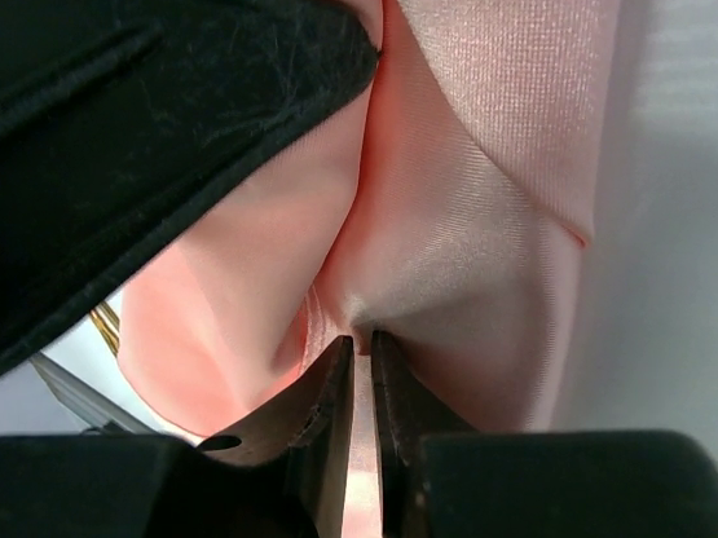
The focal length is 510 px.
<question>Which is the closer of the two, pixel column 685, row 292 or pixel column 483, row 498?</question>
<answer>Pixel column 483, row 498.</answer>
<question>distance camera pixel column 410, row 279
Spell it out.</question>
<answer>Eleven centimetres.</answer>
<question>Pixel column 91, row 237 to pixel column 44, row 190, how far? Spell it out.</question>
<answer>One centimetre.</answer>
